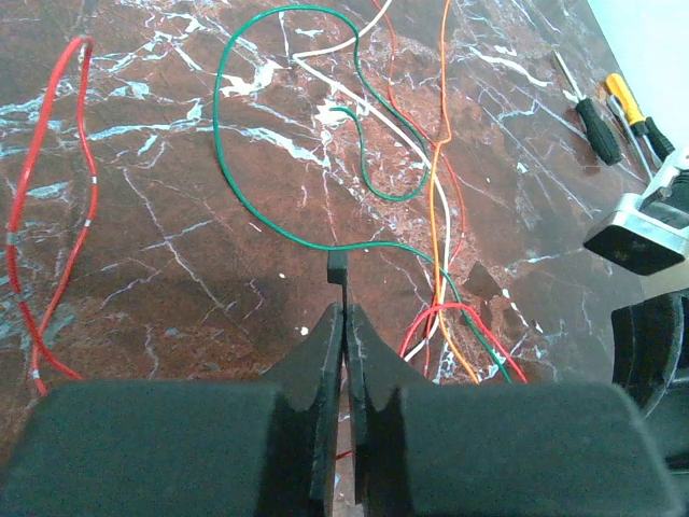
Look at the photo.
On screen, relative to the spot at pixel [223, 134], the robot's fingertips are lower.
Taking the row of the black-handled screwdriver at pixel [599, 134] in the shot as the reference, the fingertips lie below it.
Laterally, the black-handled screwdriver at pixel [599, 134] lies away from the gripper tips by 0.25 m right.
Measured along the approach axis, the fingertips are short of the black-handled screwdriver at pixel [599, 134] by 0.27 m.
